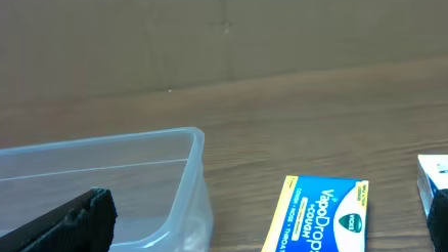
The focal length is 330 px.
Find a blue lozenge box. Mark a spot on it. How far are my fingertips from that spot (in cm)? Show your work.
Where the fingertips would meet: at (266, 208), depth ≈ 9.5 cm
Blue lozenge box: at (314, 243), depth ≈ 25.7 cm
Forward = object depth − fingertip depth = 25.7 − 9.5 = 16.2 cm
Right of the fingertips ≈ 3.7 cm
Down from the fingertips ≈ 8.7 cm
Straight-line distance = √(forward² + right² + down²) = √(16.2² + 3.7² + 8.7²) = 18.8 cm
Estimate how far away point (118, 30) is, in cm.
61.4
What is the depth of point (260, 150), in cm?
43.3
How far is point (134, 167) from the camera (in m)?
0.34
